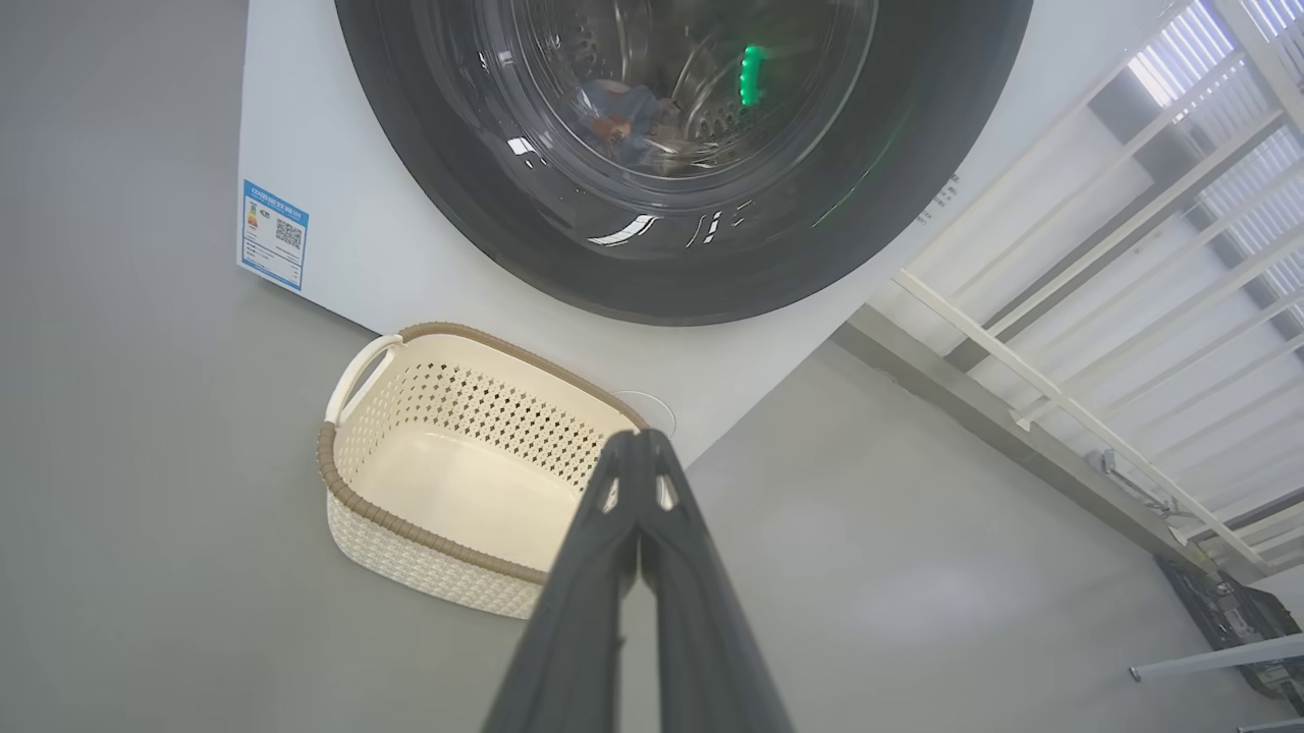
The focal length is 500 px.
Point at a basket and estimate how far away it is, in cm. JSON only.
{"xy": [459, 446], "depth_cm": 55.3}
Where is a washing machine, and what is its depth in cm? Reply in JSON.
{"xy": [632, 181], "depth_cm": 44.5}
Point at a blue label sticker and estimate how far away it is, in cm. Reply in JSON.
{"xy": [273, 242], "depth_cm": 50.5}
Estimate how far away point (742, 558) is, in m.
0.662
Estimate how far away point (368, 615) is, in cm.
40.4
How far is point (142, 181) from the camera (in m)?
0.560
